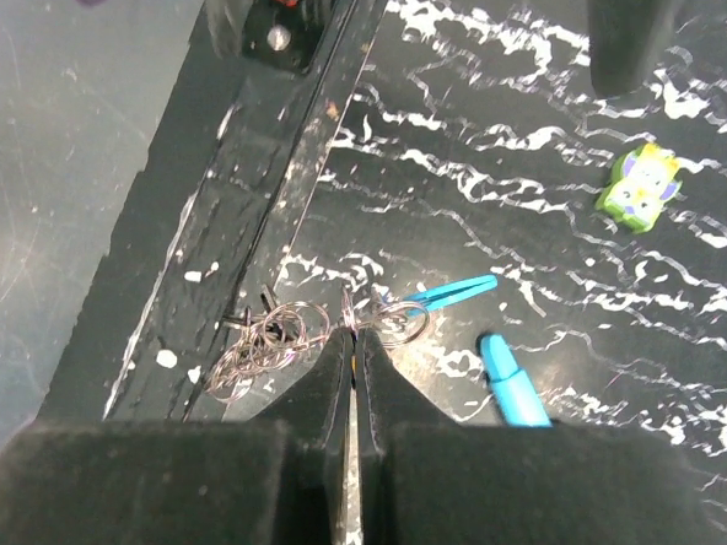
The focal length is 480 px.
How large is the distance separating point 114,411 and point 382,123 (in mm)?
349

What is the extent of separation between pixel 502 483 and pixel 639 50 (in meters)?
0.114

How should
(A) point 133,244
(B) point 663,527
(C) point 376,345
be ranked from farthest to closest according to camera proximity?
(A) point 133,244, (C) point 376,345, (B) point 663,527

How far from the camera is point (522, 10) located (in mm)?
447

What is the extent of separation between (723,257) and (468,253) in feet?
0.785

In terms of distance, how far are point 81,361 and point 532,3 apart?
52.2cm

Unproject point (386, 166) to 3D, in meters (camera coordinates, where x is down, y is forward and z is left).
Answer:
(-0.095, 0.435, -0.020)

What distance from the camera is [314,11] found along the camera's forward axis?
0.437 meters

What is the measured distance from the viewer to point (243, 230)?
1.414 ft

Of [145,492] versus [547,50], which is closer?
[145,492]

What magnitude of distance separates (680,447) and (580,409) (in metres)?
0.100

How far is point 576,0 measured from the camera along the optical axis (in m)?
0.450

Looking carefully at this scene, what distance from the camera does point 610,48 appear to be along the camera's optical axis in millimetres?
116

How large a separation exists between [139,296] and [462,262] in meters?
0.287

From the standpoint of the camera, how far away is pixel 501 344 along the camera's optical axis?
410 millimetres

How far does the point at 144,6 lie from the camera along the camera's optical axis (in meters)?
0.435

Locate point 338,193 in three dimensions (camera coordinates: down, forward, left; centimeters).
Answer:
(-7.1, 43.2, 2.3)

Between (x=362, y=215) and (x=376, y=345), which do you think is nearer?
(x=376, y=345)

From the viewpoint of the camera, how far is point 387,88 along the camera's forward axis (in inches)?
17.27

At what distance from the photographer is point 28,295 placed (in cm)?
41.7

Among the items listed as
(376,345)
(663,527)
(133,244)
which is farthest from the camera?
(133,244)

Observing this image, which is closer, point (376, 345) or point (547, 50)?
point (376, 345)

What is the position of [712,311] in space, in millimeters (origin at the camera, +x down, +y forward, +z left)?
(36, 439, -321)
